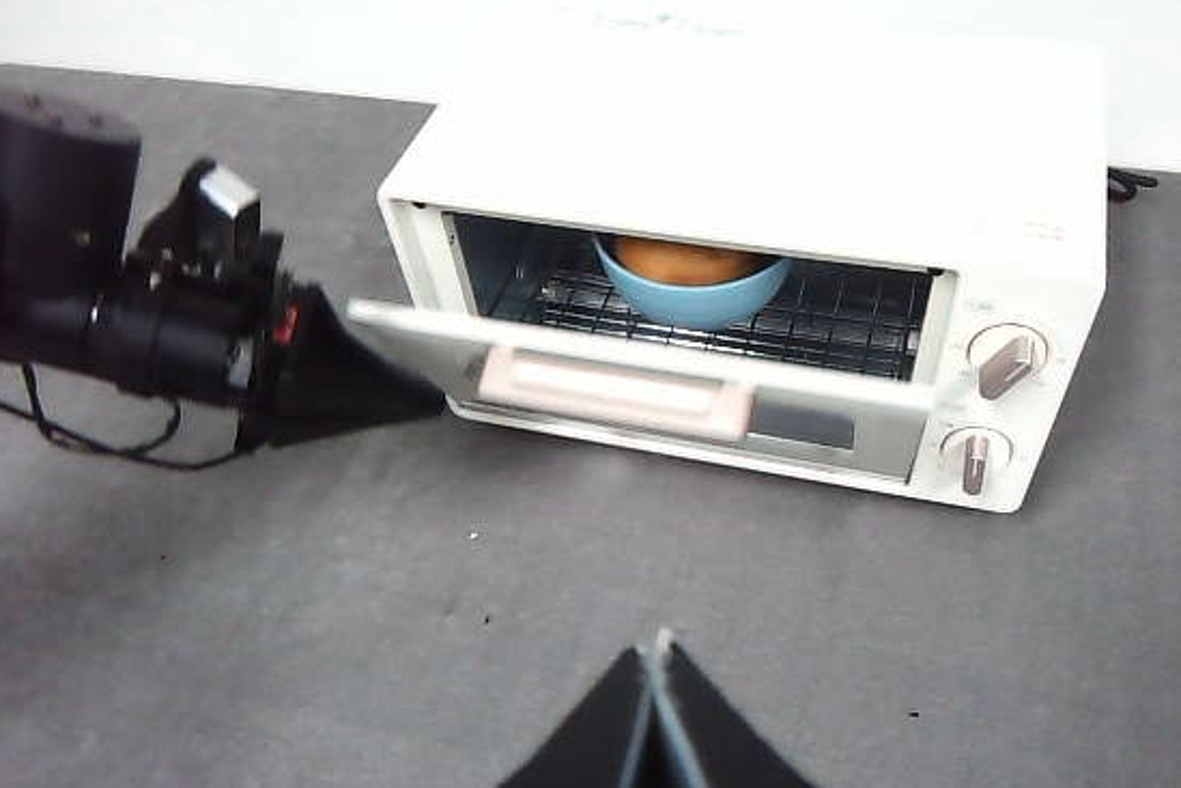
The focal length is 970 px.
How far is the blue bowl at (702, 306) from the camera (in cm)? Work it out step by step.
Real size: about 9.0 cm
Edge pixels: (609, 279), (772, 297)
Size in the image = sqrt((772 - 609)^2 + (297 - 279)^2) = 164 px
Depth = focal length * real size / size in the image = 970 * 9.0 / 164 = 53.2 cm
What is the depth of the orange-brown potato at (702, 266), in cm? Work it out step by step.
Real size: about 7.6 cm
Edge pixels: (615, 255), (754, 273)
Size in the image = sqrt((754 - 615)^2 + (273 - 255)^2) = 140 px
Depth = focal length * real size / size in the image = 970 * 7.6 / 140 = 52.7 cm
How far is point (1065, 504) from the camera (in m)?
0.61
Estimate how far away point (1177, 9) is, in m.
0.70
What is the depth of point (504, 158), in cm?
50.7
